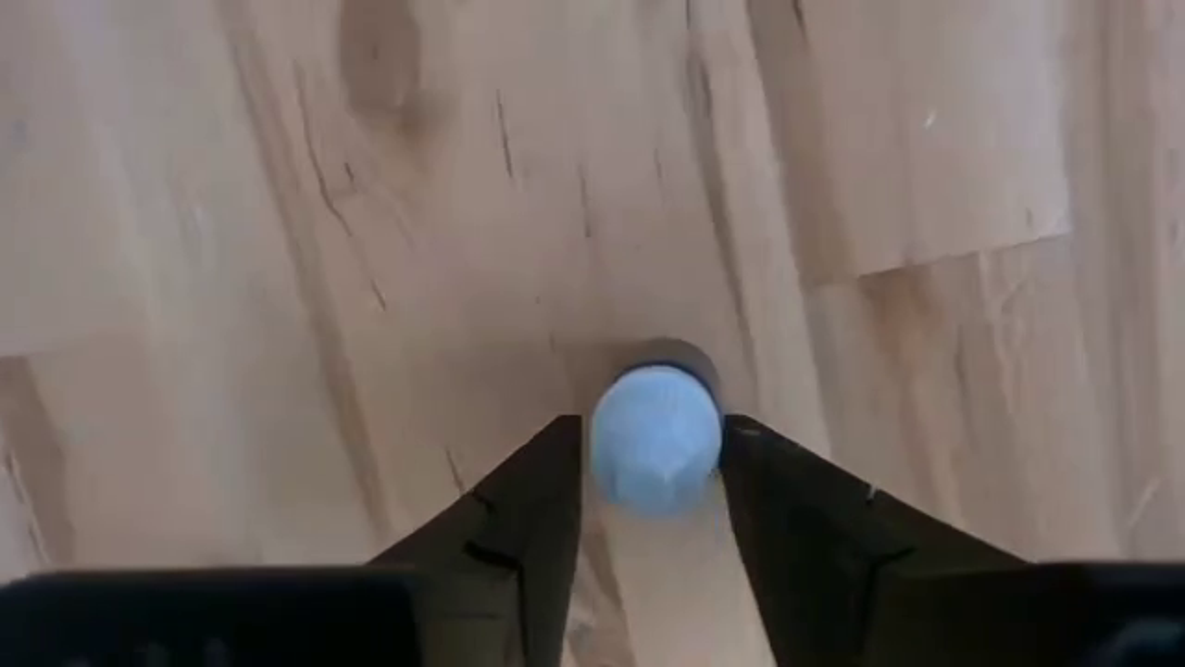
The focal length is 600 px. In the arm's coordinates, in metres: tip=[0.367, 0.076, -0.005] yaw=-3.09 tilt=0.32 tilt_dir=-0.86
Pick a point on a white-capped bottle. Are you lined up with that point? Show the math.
White-capped bottle: pixel (652, 436)
Going straight down, the gripper lands at: (662, 437)
Offset right in the image: about 0.000 m
Offset up in the image: about 0.004 m
Image right, in the arm's axes = (cos(yaw), sin(yaw)) = (cos(-3.09), sin(-3.09)) = (-0.999, -0.052)
Image up, in the arm's axes = (-sin(yaw), cos(yaw)) = (0.052, -0.999)
Move = offset right * image right + offset up * image up = 0.000 * (-0.999, -0.052) + 0.004 * (0.052, -0.999) = (0.000, -0.004) m
Goal = tip + move = (0.367, 0.076) + (0.000, -0.004) = (0.367, 0.072) m
Distance to move = sqrt(0.000^2 + (-0.004)^2) = 0.004 m
Lined up (within 0.02 m)? 0.004 < 0.02, so yes
